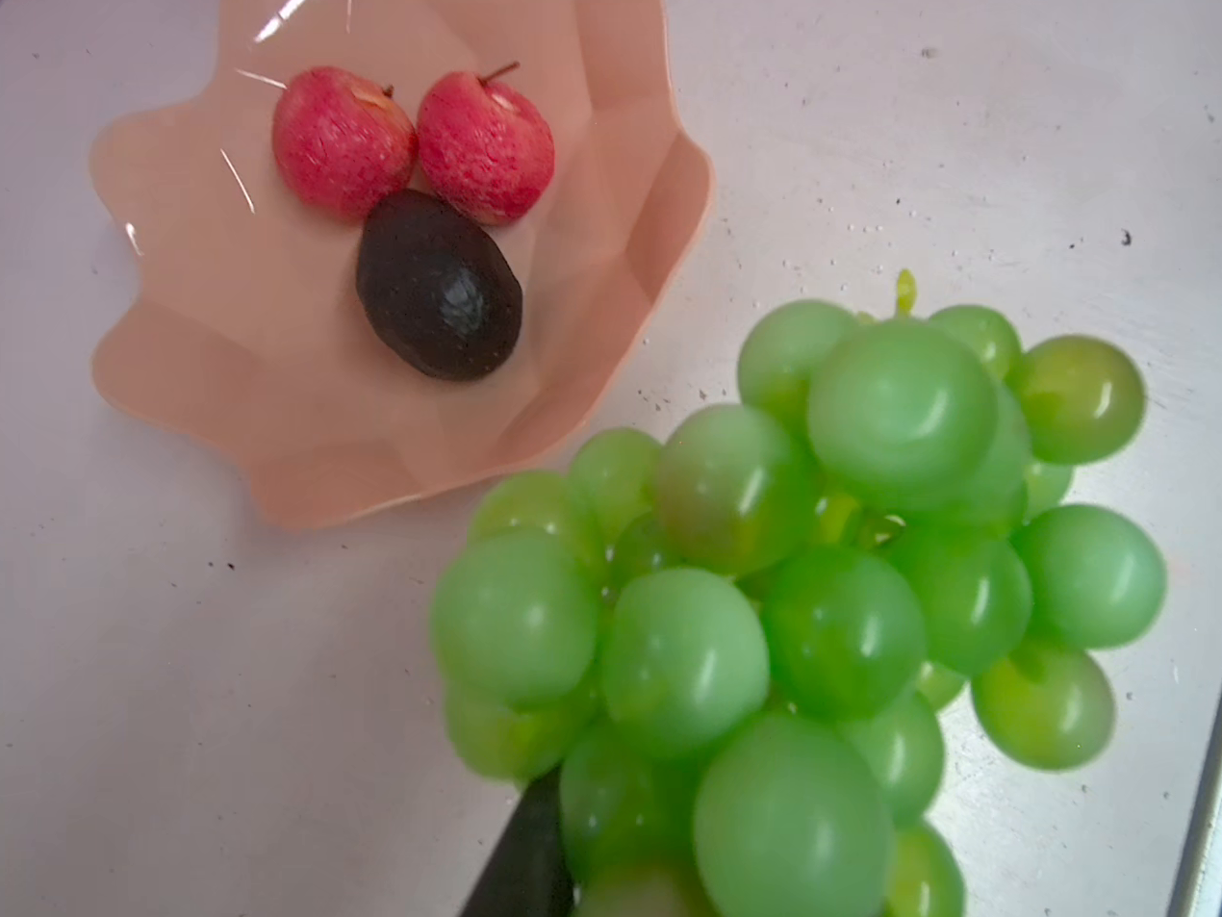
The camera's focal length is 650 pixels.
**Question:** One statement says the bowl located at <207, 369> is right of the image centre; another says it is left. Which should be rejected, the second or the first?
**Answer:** the first

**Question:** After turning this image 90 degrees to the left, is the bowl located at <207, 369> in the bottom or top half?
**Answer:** bottom

